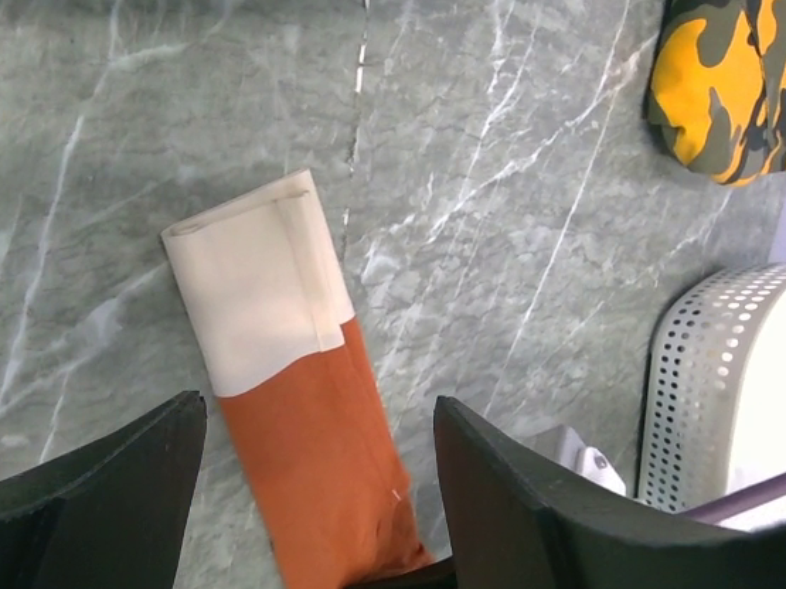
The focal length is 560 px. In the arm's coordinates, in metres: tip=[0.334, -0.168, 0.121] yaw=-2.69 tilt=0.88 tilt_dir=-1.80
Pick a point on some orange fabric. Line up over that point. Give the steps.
Orange fabric: pixel (329, 479)
Where the gripper would land: (172, 331)
Gap right in the picture ≈ 0.075 m
Gap up in the picture ≈ -0.088 m
Picture right, in the arm's axes = (cos(yaw), sin(yaw)) = (cos(-2.69), sin(-2.69)) = (-0.900, -0.436)
Picture up, in the arm's axes = (-sin(yaw), cos(yaw)) = (0.436, -0.900)
Move = gap right · picture right + gap up · picture up = 0.075 · (-0.900, -0.436) + (-0.088) · (0.436, -0.900) = (-0.106, 0.046) m
Goal = tip + move = (0.334, -0.168) + (-0.106, 0.046) = (0.228, -0.122) m
Distance to move = √((-0.106)² + 0.046²) = 0.116 m
Lined up before the move (within 0.02 m)? 0.116 ≥ 0.02, so no
